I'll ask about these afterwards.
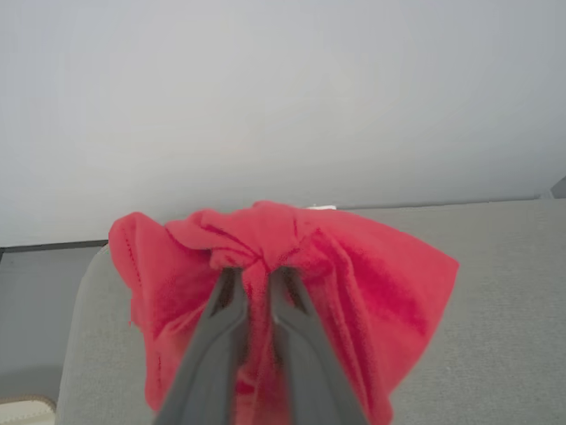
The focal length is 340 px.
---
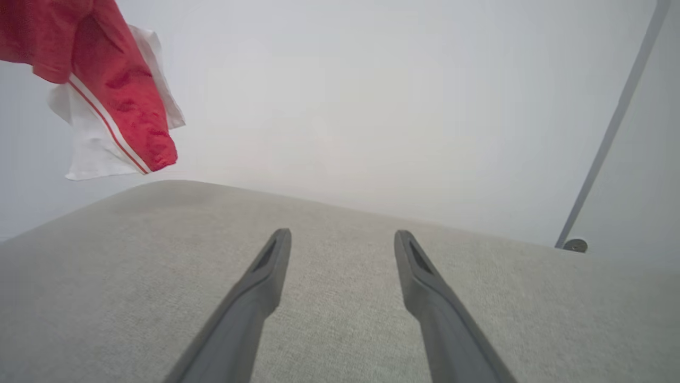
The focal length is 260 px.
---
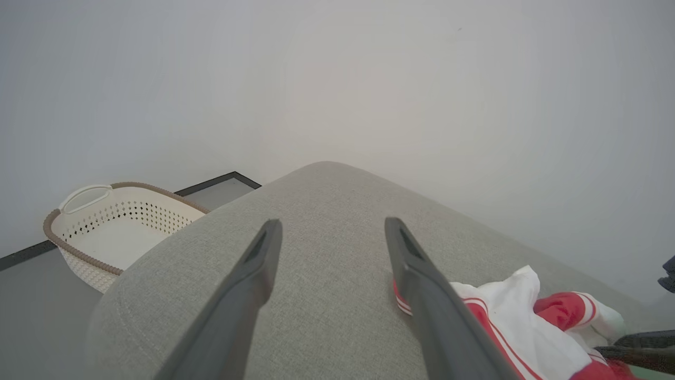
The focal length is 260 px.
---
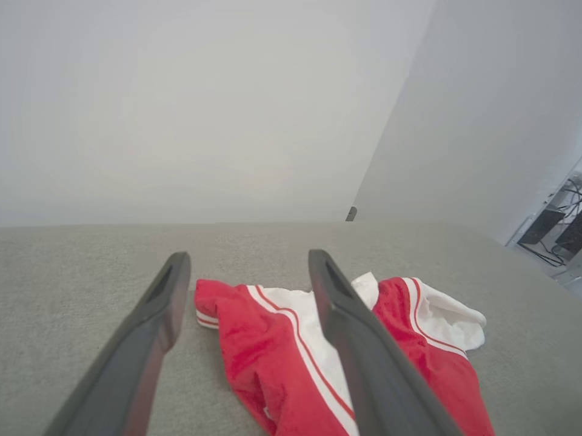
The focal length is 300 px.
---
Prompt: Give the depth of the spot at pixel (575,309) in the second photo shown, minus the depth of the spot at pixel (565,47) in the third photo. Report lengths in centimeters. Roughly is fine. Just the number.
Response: -29

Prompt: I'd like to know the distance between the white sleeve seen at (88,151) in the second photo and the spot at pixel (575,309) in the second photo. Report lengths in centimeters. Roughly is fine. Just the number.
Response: 60

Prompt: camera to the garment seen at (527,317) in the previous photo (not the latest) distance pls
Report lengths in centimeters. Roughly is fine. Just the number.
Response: 25

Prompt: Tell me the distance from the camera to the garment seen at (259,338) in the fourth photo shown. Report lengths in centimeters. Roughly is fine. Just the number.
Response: 22

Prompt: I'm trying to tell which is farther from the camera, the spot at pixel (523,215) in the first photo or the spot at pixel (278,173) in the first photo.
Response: spot at pixel (278,173) in the first photo

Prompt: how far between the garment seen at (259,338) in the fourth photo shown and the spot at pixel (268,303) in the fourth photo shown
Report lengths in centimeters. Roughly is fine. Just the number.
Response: 6

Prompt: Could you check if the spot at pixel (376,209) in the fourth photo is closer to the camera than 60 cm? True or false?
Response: false

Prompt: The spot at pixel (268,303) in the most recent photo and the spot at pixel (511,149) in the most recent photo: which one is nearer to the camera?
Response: spot at pixel (268,303) in the most recent photo

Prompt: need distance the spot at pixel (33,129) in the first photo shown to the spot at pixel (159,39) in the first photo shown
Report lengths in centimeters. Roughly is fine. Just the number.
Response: 28

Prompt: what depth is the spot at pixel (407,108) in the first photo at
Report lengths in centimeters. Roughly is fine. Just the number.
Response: 57

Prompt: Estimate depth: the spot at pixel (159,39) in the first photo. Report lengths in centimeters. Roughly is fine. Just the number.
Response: 43

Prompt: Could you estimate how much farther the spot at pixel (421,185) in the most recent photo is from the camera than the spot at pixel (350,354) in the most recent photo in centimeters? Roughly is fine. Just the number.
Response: 88

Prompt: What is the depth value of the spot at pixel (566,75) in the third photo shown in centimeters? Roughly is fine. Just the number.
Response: 55

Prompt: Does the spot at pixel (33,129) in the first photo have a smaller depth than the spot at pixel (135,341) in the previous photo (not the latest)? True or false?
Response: false

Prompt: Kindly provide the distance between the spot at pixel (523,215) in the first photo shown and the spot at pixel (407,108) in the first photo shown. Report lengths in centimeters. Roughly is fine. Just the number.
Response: 24

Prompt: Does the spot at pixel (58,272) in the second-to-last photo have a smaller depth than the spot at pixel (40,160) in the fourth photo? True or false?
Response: false

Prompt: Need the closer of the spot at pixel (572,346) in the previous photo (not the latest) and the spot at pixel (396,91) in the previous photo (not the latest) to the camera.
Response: spot at pixel (572,346) in the previous photo (not the latest)

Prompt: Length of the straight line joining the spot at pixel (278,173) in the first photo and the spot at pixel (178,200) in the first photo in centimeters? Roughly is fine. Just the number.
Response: 23

